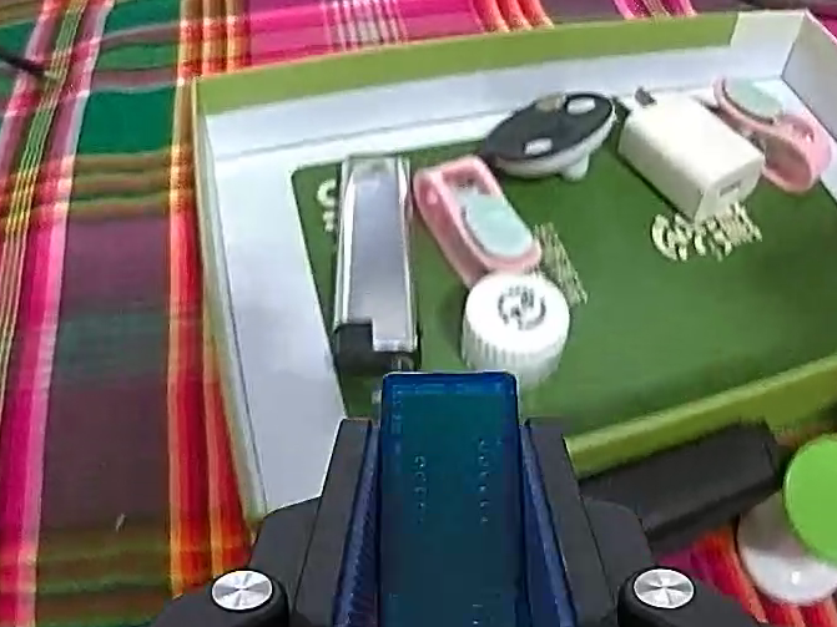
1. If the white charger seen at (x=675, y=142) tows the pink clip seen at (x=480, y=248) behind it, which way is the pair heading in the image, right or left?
right
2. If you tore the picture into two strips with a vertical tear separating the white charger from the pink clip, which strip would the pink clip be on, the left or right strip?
left
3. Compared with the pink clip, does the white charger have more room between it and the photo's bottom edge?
yes
